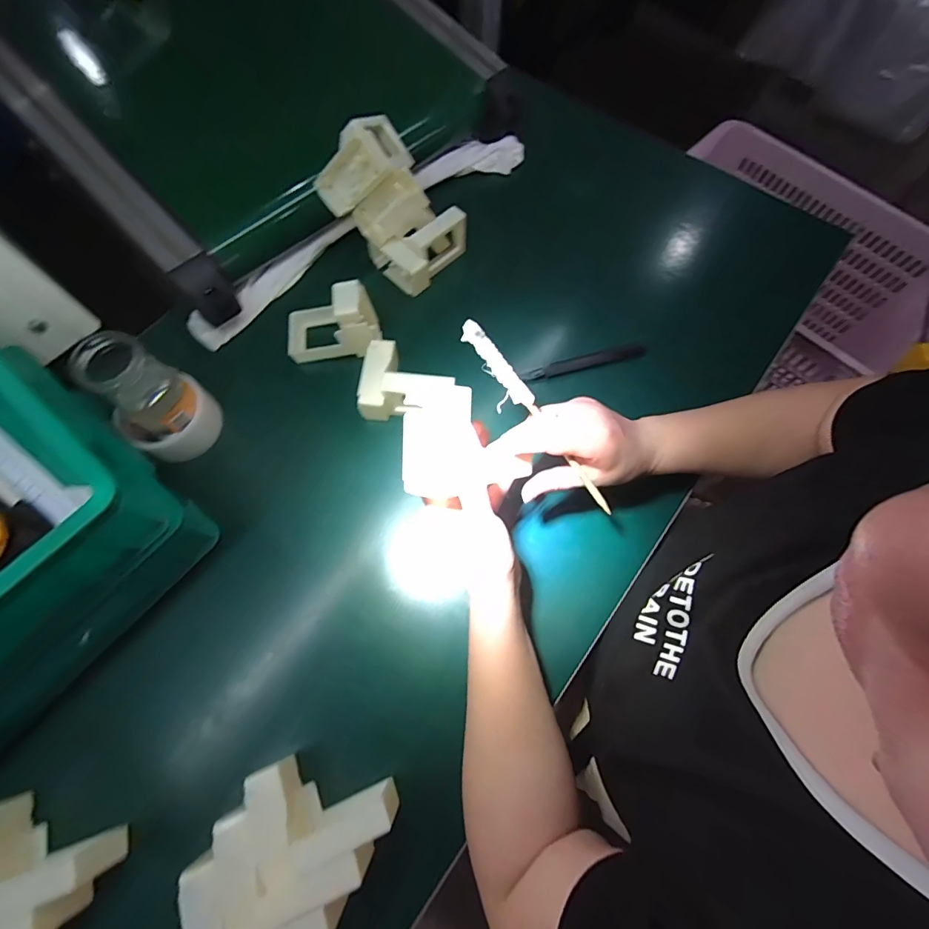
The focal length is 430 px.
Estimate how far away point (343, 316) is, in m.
0.449
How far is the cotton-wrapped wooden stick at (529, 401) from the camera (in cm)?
34.6
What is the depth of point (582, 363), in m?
0.490
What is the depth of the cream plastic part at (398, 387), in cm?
46.2
